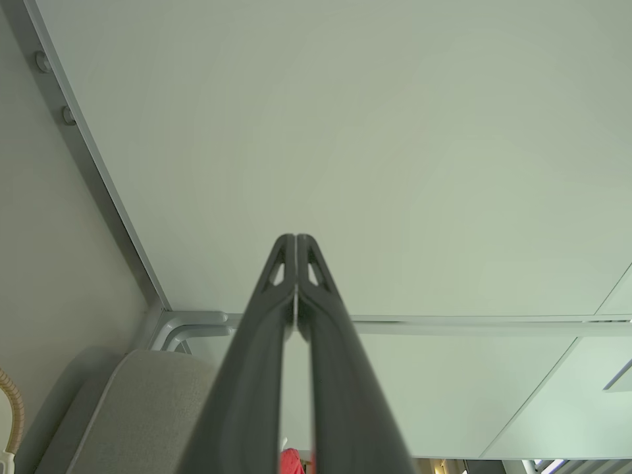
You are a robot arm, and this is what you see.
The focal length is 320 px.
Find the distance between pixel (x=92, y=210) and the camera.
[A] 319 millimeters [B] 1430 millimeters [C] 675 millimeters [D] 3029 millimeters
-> [C]
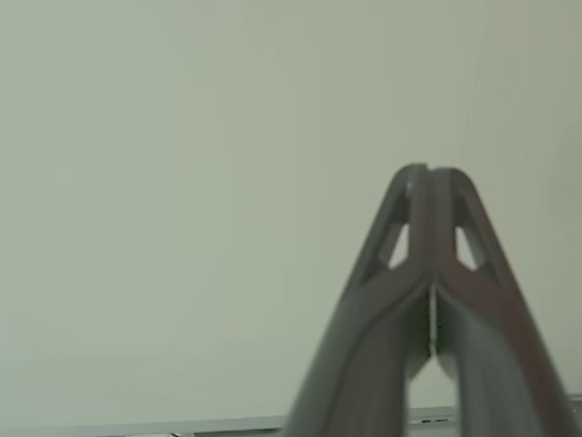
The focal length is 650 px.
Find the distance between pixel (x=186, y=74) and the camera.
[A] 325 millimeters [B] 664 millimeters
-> [B]
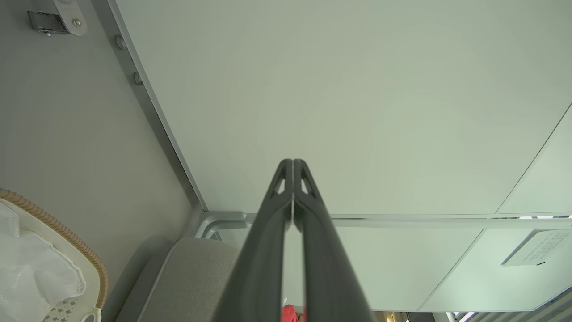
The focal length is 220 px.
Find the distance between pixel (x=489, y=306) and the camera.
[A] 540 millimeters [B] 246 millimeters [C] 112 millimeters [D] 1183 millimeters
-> [D]
